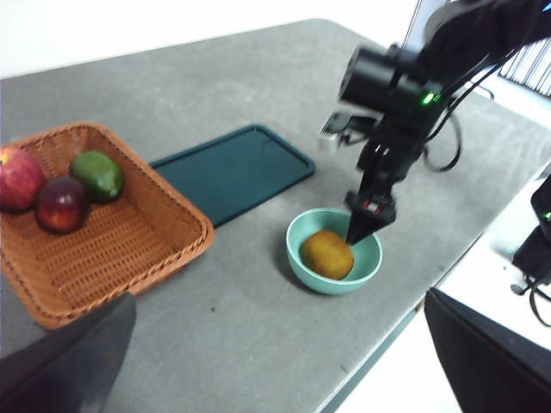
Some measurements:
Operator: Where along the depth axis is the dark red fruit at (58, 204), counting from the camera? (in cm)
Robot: roughly 45.0 centimeters
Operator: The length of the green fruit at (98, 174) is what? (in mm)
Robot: roughly 74 millimeters
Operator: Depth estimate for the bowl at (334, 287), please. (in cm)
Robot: roughly 46.1 centimeters
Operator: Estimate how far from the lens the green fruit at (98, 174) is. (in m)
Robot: roughly 0.495 meters
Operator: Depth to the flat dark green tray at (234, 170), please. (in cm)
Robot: roughly 63.3 centimeters
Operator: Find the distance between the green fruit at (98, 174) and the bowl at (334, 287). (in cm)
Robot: roughly 32.5 centimeters
